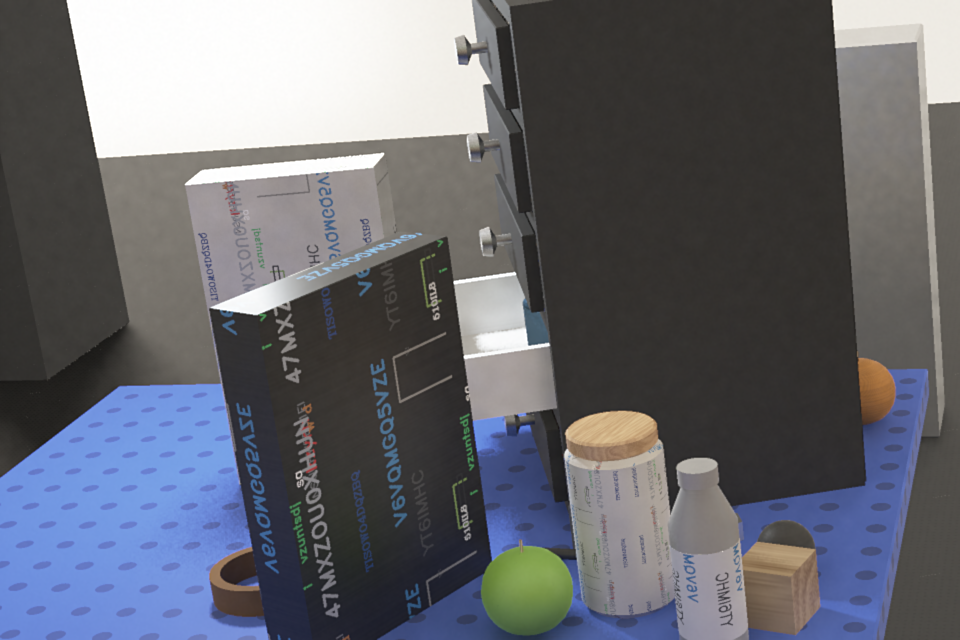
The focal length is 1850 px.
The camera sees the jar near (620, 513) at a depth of 1.43 m.
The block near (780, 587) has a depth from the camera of 1.40 m.
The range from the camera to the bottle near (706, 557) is 1.36 m.
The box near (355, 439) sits 1.44 m from the camera.
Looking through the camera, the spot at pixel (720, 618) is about 1.37 m away.
